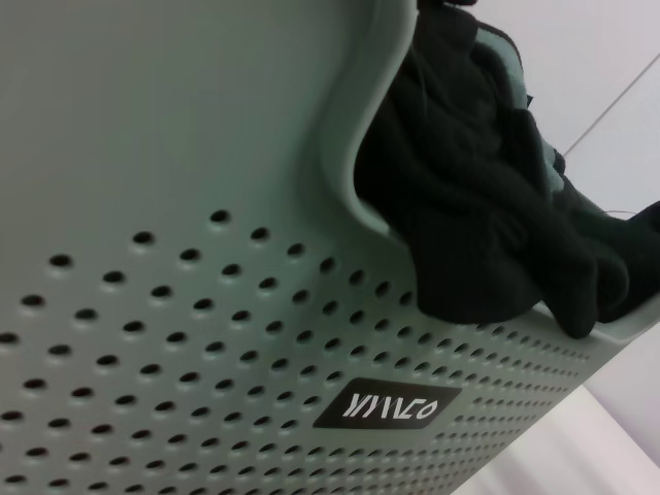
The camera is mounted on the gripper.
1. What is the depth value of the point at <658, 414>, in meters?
0.862
